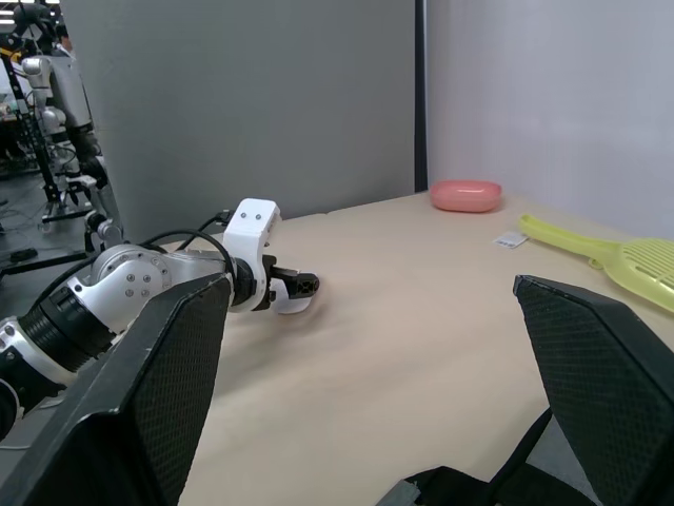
As the crow flies, the mouse at <297, 306> to the spot at pixel <392, 43> is 25.5 in.
As the crow flies, the spot at pixel <607, 310> to the spot at pixel <537, 334> is 0.9 in.
As the crow flies, the spot at pixel <669, 370> to the spot at pixel <547, 315> is 1.1 in.
As the crow flies, the spot at pixel <23, 354> to the spot at pixel <487, 197> is 29.9 in.
